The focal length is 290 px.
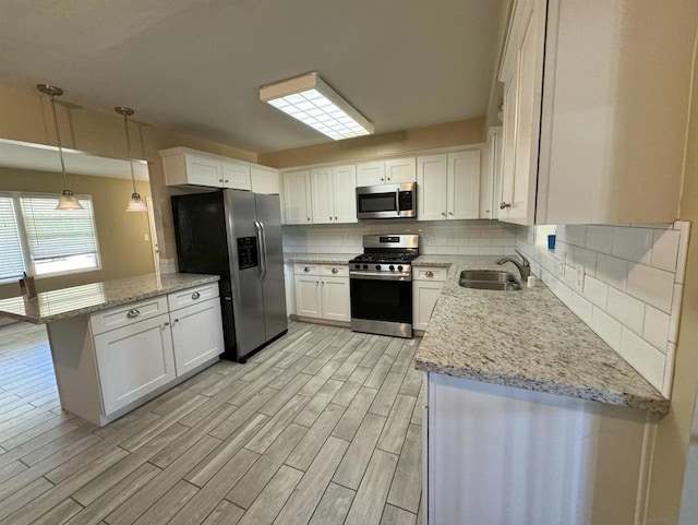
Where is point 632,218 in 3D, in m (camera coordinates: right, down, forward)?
(0.77, -0.12, 0.79)

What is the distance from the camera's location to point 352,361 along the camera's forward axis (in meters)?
2.89

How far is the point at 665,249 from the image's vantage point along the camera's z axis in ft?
2.48

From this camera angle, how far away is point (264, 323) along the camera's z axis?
329 centimetres

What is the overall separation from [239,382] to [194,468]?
93 cm

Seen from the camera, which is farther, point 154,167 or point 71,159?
point 71,159

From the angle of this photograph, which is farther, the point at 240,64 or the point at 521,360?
the point at 240,64

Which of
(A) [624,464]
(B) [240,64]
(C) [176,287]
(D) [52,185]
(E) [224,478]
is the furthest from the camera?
(D) [52,185]

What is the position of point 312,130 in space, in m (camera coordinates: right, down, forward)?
(-0.42, -1.50, 3.28)

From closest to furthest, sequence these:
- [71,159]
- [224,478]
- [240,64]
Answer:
[224,478] < [240,64] < [71,159]

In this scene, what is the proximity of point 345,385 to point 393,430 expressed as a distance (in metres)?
0.63

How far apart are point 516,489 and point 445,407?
348 mm

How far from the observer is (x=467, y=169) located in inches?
128

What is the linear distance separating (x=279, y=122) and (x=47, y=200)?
4646 millimetres

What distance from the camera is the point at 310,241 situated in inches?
174

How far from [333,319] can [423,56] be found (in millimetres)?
2938

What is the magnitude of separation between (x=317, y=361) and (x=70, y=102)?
3.04 m

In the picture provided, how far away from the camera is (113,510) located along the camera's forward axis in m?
1.46

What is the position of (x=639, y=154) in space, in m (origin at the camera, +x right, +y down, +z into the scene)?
(0.77, -0.29, 0.76)

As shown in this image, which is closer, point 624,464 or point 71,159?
point 624,464

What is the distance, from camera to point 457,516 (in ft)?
3.56

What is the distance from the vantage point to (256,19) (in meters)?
1.51

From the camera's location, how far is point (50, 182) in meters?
4.83
